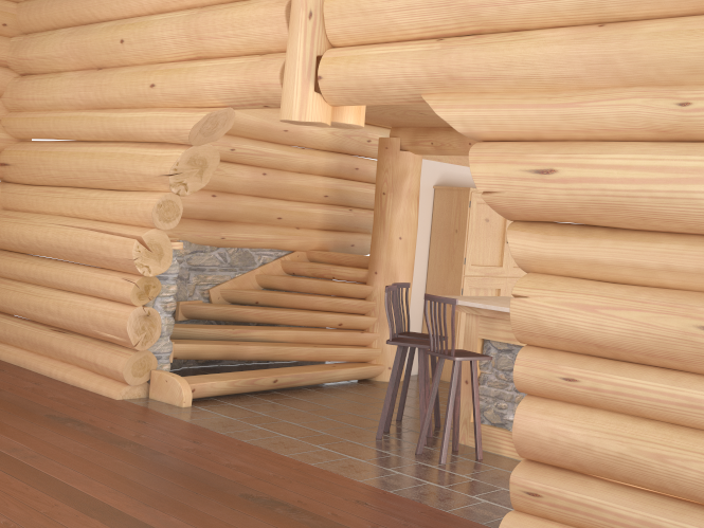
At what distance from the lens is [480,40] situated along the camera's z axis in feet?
20.2

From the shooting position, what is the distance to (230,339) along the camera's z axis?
34.5 ft

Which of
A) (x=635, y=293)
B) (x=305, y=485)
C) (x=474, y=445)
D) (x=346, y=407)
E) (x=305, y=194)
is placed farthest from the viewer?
(x=305, y=194)

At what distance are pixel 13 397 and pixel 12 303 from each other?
6.90 feet

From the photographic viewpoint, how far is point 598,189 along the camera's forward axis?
5.35 meters

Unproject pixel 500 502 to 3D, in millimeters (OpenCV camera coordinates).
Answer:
(1032, 1655, 6515)

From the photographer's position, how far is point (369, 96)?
694cm

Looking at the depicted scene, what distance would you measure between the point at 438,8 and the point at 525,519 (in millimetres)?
3410

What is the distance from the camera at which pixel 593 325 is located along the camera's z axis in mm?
5379

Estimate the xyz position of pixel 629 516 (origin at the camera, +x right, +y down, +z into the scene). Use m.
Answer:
(1.56, 1.42, 5.21)

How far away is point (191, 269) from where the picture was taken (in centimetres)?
1101

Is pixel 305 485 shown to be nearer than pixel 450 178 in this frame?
Yes

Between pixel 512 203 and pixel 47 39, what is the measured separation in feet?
21.6

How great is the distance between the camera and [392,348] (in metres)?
11.2

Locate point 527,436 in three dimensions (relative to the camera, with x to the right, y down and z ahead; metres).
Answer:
(1.07, 1.05, 5.69)

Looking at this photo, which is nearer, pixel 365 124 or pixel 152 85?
pixel 152 85

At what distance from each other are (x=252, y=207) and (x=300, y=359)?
1.99 metres

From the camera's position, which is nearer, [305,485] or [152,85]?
[305,485]

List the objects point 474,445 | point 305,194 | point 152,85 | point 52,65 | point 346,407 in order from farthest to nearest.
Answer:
point 305,194 → point 52,65 → point 346,407 → point 152,85 → point 474,445

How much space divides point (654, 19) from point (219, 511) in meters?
3.96

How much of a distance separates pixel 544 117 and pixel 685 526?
2519mm

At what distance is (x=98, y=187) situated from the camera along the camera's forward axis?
32.3 ft

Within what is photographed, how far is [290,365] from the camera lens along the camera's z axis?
11869 mm
